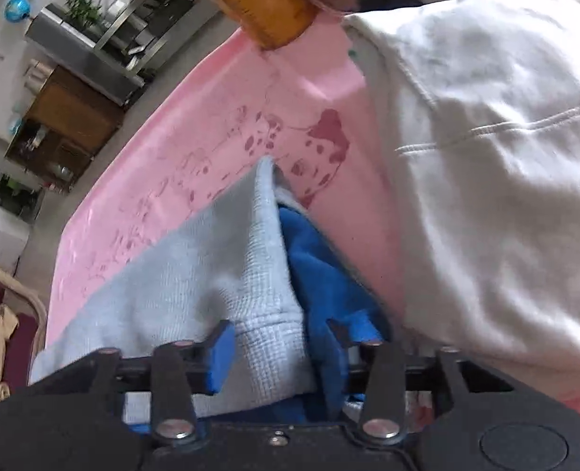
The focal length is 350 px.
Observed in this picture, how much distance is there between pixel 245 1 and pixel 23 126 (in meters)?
2.43

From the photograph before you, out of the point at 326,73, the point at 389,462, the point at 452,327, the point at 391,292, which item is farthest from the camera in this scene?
the point at 326,73

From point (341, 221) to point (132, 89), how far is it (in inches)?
93.45

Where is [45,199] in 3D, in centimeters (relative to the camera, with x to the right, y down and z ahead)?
(-244.8, -38.0, 291.3)

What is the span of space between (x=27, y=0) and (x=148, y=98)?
117.9 cm

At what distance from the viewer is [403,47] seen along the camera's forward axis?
0.15m

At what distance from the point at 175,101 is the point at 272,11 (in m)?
0.20

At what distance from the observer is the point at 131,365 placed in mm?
79

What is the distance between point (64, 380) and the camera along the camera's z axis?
0.07 meters

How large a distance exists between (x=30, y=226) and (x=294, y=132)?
12.888ft

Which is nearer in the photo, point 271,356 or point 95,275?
point 271,356

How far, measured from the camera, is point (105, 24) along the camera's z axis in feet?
5.69

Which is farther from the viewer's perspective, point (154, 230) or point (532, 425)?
point (154, 230)

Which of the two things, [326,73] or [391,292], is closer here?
[391,292]

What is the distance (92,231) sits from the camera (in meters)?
0.47

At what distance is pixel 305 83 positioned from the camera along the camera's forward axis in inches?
11.09

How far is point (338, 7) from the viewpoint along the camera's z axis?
30.4 centimetres

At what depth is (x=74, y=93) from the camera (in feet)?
6.00

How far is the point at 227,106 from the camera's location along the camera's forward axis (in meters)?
0.35

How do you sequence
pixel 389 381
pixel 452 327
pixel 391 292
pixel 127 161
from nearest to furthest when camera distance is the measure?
pixel 389 381 < pixel 452 327 < pixel 391 292 < pixel 127 161

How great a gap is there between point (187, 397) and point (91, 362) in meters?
0.03

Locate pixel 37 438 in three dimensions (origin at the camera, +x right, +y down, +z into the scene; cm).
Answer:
(-4.4, 3.6, 4.2)

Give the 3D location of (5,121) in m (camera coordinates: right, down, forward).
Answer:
(-2.223, -0.916, 1.987)
